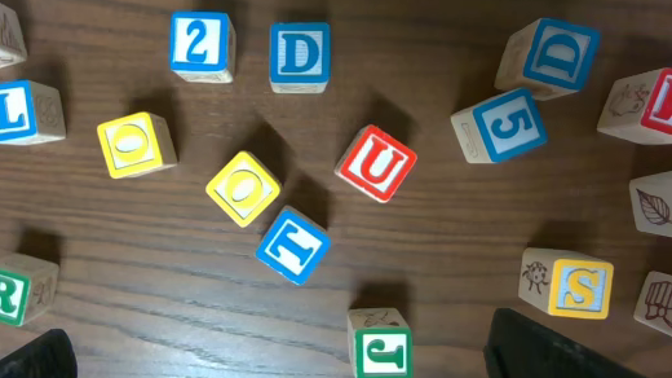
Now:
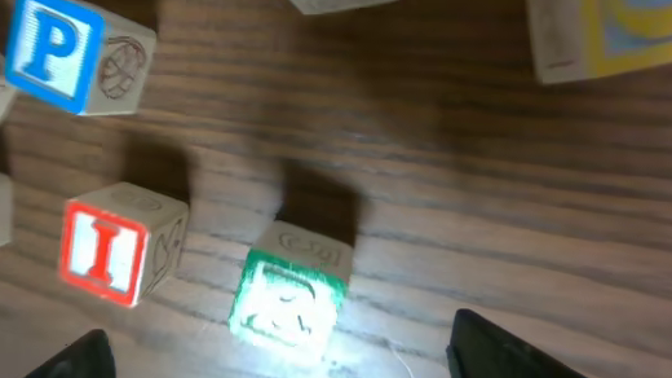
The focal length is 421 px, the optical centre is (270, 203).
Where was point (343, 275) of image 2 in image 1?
[33, 276]
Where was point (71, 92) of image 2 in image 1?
out of view
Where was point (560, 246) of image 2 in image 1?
[157, 256]
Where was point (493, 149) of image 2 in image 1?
[119, 209]
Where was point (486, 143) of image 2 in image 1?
[115, 206]
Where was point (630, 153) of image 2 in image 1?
[177, 208]
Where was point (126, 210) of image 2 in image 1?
out of view
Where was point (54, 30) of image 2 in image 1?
out of view
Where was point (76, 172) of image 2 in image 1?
out of view
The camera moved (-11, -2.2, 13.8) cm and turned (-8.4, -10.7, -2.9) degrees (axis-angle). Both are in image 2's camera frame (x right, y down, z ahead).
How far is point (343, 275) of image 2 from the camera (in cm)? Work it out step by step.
Match in image 1: (33, 276)
Lens distortion: small
With the camera's turn undone = (33, 276) rotated by (8.4, 10.7, 2.9) degrees = (128, 201)
Parallax in x = 128 - 343 = -215 px
Pixels from centre = 128 - 270 = -142 px
Depth = (focal length × move right - pixels from centre × move ahead) / parallax = (421 × (-11) - (-142) × 13.8) / (-215) = (-4631 - (-1959.6)) / (-215) = -2671.4 / (-215) = 12.4 cm
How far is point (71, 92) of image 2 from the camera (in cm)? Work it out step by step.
Match in image 1: out of view, so can't triangulate
Estimated depth ≈ 12.4 cm
